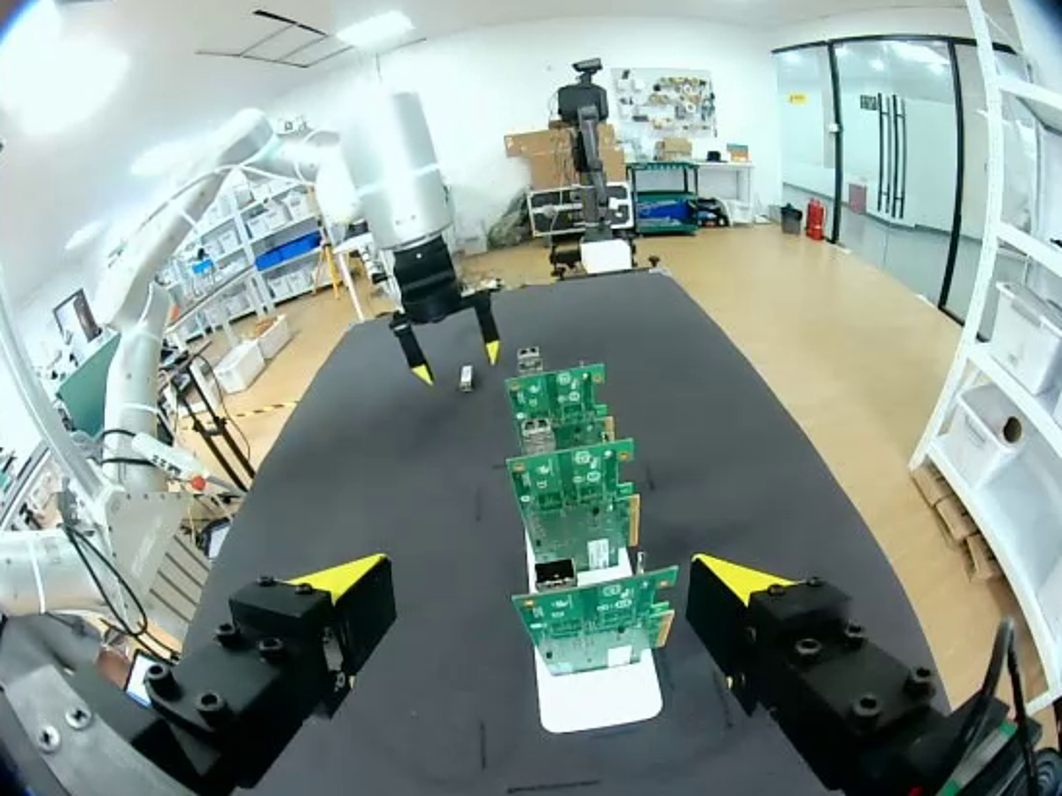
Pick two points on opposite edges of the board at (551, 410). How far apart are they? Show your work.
Physical span ≈ 5.7 cm
Endpoints: (513, 418), (595, 402)
Apparent span = √((595 - 513)² + (418 - 402)²) = 84 px
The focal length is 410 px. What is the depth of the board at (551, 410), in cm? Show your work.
Distance from the camera = focal length × physical span / apparent span = 410 × 5.7 / 84 = 27.8 cm
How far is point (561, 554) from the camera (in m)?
0.26
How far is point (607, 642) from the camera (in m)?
0.18
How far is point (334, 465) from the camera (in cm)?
45.2
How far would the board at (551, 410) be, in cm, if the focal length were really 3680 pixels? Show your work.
Distance from the camera = focal length × physical span / apparent span = 3680 × 5.7 / 84 = 249.7 cm
